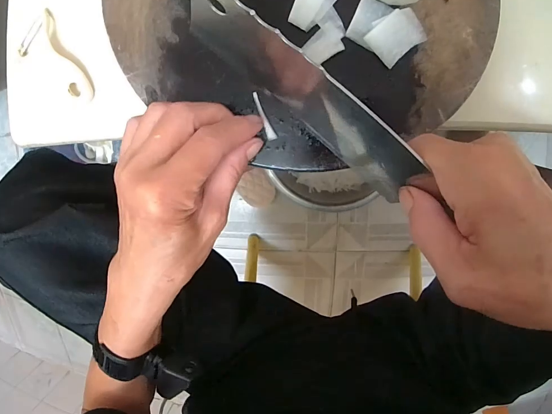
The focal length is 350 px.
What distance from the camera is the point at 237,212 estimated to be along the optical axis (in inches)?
30.74

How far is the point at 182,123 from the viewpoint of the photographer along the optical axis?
182 millimetres

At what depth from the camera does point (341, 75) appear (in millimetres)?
215

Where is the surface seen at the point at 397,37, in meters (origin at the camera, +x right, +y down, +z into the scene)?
(0.082, -0.106, 0.194)

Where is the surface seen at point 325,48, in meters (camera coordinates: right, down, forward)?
(0.034, -0.099, 0.201)

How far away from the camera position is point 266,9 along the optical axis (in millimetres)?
204

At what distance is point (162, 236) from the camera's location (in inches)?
7.09

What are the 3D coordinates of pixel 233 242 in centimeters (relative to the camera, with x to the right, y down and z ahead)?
(-9.5, 8.2, 78.4)

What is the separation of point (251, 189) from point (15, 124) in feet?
1.711

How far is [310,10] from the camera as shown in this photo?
196mm

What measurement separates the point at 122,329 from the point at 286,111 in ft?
0.630

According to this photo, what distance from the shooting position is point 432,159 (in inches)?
5.34

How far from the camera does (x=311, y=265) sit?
801 millimetres

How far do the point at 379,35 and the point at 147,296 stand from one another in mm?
225

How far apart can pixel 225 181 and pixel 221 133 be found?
0.033 m

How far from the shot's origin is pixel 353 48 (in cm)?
20.8
